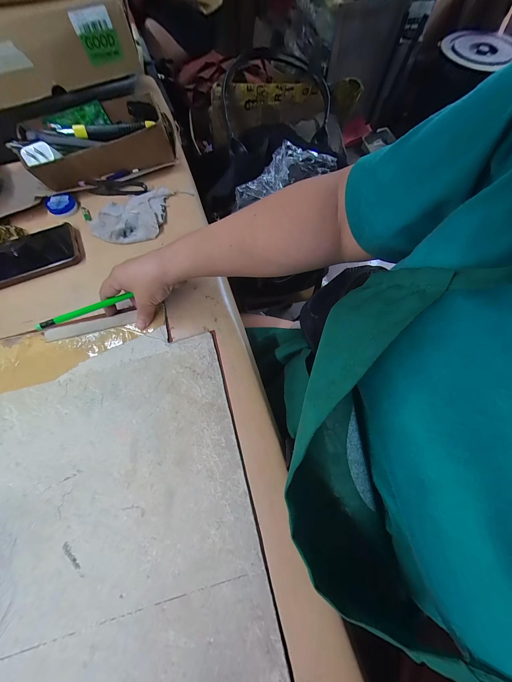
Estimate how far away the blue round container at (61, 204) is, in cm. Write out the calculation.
Opposite edges: (44, 204), (78, 204)
Actual size ~ 5.4 cm
Size in pixels = 78 - 44 = 34 px
Focal length ~ 240 px
Depth = focal length * actual size / size in pixels = 240 * 5.4 / 34 = 38.1 cm
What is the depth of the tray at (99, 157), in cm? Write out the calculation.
Opposite edges: (33, 176), (161, 93)
Actual size ~ 25.4 cm
Size in pixels = sqrt((161 - 33)**2 + (176 - 93)**2) = 153 px
Depth = focal length * actual size / size in pixels = 240 * 25.4 / 153 = 39.8 cm
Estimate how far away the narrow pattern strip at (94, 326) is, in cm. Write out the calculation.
Opposite edges: (43, 335), (132, 314)
Actual size ~ 12.0 cm
Size in pixels = sqrt((132 - 43)**2 + (335 - 314)**2) = 91 px
Depth = focal length * actual size / size in pixels = 240 * 12.0 / 91 = 31.6 cm
